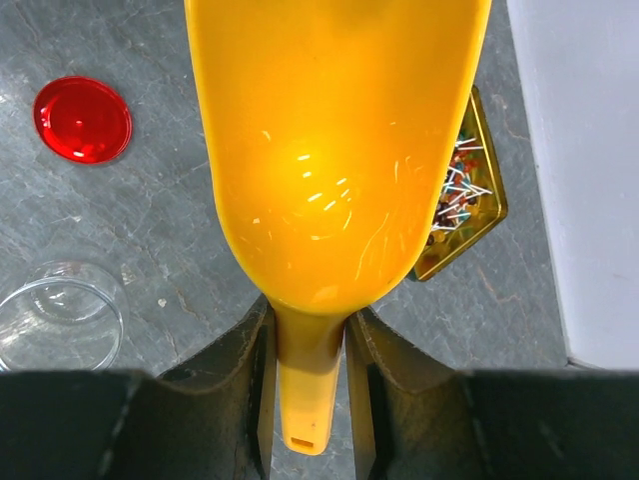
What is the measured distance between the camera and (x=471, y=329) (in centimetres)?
56.2

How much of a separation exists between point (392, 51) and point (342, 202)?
0.038 metres

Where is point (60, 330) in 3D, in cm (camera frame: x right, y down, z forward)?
(-20.8, 7.2, 31.2)

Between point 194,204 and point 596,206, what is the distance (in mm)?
571

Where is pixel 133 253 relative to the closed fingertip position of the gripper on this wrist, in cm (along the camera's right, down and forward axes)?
(-15.6, -1.0, 18.3)

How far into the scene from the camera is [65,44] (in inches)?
11.50

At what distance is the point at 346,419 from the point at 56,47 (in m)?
0.465

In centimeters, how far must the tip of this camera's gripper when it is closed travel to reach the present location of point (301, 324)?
3.0

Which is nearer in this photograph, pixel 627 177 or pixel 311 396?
pixel 311 396

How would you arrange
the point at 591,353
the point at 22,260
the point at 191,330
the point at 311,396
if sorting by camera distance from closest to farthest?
the point at 311,396, the point at 22,260, the point at 191,330, the point at 591,353

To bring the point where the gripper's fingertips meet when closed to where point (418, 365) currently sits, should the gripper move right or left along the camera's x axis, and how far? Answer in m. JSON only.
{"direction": "right", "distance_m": 0.022}

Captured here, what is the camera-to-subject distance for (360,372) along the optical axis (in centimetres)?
7.7

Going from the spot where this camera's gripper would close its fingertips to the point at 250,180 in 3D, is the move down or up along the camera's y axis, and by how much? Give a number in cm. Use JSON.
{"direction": "up", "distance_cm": 3.7}

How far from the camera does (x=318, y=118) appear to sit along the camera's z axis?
0.322ft

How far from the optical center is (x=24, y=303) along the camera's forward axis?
299mm

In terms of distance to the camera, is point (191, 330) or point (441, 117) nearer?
point (441, 117)

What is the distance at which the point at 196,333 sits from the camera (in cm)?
36.6

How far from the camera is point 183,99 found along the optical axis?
337mm

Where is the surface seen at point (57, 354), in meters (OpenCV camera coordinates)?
(-0.211, 0.092, 0.313)

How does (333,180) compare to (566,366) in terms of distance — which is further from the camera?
(566,366)

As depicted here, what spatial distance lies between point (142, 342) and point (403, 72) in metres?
0.334

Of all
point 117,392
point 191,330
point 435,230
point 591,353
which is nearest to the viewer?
point 117,392

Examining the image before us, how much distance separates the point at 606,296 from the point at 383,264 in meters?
0.694

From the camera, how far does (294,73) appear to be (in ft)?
0.306

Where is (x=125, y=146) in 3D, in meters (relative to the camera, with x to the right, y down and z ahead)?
(-0.155, -0.076, 0.313)

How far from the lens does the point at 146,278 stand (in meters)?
0.340

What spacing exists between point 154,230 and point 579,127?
22.46 inches
